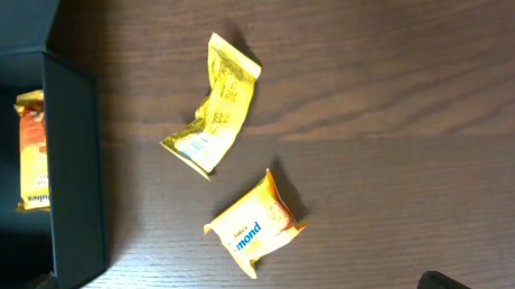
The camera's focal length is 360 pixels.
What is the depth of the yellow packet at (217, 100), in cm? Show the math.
Actual size ≈ 10.5 cm
Opposite edges: (187, 163), (240, 53)
Size in the image = √((240 − 187)² + (163 − 53)²) = 122 px
Distance from the camera = focal length × actual size / size in the image = 360 × 10.5 / 122 = 31.0 cm
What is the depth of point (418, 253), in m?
0.314
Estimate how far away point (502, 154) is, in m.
0.309
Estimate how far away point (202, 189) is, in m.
0.329
